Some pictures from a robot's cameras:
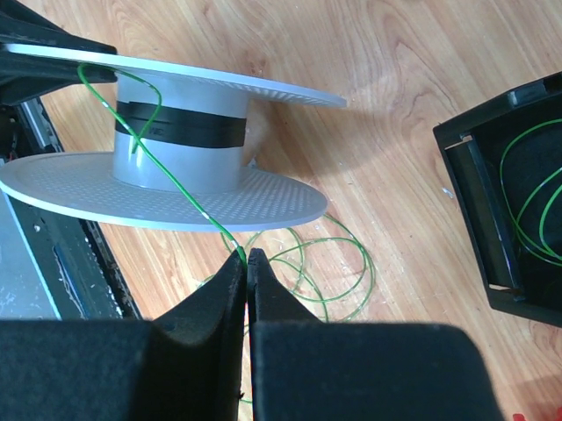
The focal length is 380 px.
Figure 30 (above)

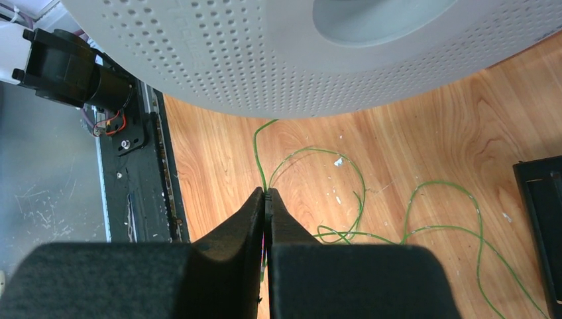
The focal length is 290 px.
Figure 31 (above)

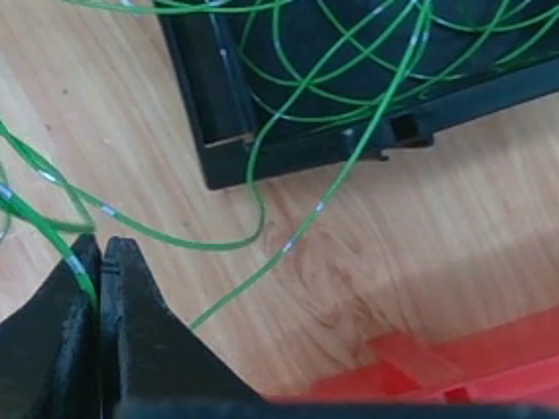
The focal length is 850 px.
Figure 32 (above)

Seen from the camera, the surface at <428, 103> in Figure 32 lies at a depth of 0.25m.
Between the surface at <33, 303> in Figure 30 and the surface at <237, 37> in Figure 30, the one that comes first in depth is the surface at <237, 37> in Figure 30.
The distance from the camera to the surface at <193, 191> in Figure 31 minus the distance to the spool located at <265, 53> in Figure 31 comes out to 0.29m.
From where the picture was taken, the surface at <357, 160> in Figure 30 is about 0.30m away.
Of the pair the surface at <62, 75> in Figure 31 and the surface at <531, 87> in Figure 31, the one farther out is the surface at <62, 75> in Figure 31.
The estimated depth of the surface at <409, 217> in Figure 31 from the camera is 0.29m.
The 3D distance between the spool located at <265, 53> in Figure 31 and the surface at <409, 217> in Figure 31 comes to 0.24m.
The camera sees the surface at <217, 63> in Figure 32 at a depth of 0.28m.
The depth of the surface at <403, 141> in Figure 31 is 0.30m.
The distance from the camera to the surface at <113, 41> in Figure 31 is 0.09m.
